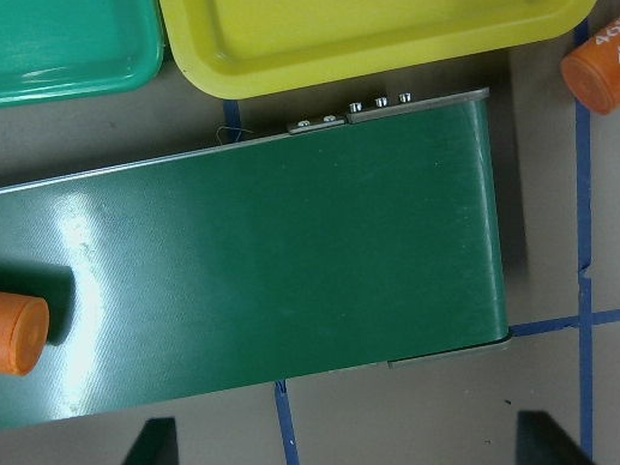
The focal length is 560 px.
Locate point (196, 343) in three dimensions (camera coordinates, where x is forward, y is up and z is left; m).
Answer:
(0.345, -0.069, 0.071)

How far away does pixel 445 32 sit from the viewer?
0.345m

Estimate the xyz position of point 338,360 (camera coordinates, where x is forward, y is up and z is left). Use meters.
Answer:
(0.350, -0.080, -0.018)

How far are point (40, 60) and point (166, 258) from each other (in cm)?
16.0

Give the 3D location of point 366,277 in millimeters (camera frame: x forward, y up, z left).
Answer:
(337, -27, -34)

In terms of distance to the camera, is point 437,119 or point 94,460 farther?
point 94,460

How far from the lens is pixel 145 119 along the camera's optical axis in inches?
14.79

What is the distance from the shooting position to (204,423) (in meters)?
0.442

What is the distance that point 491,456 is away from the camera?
46.0 cm

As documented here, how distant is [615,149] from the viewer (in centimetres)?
39.4

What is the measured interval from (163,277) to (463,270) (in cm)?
18.0

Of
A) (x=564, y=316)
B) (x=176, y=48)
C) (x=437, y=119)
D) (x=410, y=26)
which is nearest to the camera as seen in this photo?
(x=437, y=119)

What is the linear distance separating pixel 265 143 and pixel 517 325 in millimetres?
247

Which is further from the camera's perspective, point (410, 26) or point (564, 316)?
point (564, 316)

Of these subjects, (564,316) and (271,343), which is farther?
(564,316)

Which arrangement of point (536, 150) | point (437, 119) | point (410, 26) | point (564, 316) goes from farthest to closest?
1. point (564, 316)
2. point (536, 150)
3. point (410, 26)
4. point (437, 119)

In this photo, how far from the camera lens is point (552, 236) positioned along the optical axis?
409 millimetres

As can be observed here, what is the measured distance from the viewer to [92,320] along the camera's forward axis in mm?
341

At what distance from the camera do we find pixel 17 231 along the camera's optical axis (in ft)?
1.069

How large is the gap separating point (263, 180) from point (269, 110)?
0.077m

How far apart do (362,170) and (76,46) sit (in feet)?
0.673

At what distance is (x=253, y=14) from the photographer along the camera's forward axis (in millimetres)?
359

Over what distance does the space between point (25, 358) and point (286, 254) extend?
0.161 m
